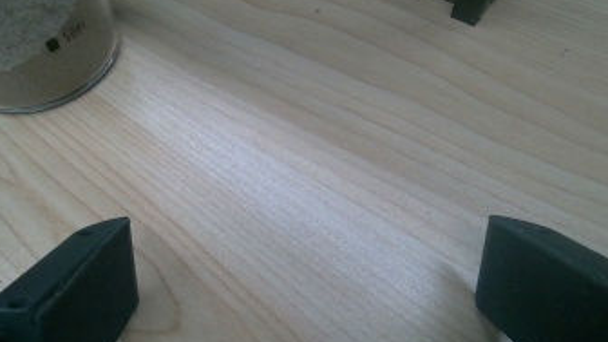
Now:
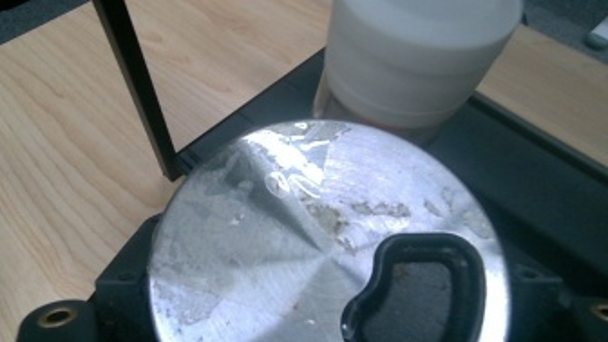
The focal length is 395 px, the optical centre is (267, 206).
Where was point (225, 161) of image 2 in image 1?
out of view
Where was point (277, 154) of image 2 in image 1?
out of view
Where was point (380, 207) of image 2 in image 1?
out of view
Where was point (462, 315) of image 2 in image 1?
moved
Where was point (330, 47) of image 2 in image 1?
out of view
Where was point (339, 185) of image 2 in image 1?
out of view
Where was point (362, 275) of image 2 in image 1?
out of view
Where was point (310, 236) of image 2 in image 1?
out of view
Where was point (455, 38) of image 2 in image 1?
out of view
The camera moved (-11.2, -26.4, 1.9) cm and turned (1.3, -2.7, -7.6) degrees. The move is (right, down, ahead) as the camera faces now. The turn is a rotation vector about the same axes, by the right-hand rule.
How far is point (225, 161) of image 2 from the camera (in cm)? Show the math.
In image 1: out of view, so can't triangulate
Depth by eye: about 7.7 cm
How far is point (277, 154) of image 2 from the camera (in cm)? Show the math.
In image 1: out of view, so can't triangulate
Depth by eye: about 7.7 cm
